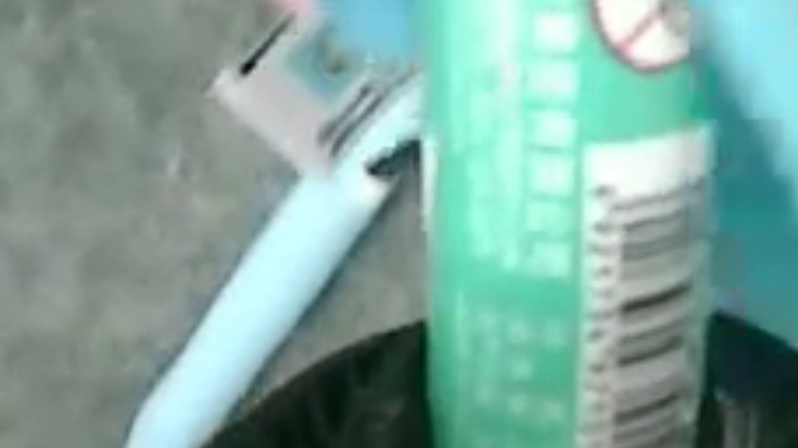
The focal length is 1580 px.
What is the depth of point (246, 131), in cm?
22.3
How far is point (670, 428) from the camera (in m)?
0.121
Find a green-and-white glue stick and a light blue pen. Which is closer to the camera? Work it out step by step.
Green-and-white glue stick: at (568, 127), depth: about 10.6 cm
Light blue pen: at (302, 243), depth: about 22.4 cm
Depths: 10.6 < 22.4
Closer: green-and-white glue stick
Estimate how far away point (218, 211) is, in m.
0.229
